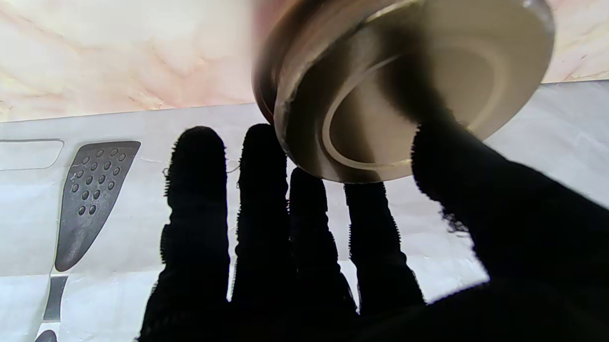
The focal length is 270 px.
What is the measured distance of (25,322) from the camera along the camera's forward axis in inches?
11.24

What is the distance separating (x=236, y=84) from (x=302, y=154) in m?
0.294

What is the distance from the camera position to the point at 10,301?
0.292 metres

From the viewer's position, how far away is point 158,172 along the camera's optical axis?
0.371m

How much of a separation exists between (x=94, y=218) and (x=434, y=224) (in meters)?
0.418

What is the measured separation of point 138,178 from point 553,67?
0.584m

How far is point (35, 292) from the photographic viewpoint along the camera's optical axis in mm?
298

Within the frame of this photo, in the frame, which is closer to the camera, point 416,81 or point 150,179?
point 416,81

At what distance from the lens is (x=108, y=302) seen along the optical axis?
29.4 cm

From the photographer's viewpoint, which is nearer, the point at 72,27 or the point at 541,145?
the point at 72,27

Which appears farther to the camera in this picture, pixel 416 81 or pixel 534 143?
pixel 534 143

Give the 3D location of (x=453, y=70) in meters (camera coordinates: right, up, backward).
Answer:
(0.044, 0.030, -0.079)

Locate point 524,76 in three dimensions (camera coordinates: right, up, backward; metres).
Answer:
(0.070, 0.030, -0.085)

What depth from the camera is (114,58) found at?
0.976 feet

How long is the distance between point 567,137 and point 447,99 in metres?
0.487

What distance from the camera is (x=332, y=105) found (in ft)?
0.275

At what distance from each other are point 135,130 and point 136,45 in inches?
5.45

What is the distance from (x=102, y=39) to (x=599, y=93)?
69.6 centimetres

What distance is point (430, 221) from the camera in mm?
333

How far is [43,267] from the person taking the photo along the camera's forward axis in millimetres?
309

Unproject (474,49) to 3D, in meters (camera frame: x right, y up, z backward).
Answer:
(0.047, 0.034, -0.075)

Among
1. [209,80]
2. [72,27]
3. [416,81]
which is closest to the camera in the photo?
[416,81]

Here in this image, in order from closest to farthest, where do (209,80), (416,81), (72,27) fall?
(416,81) → (72,27) → (209,80)
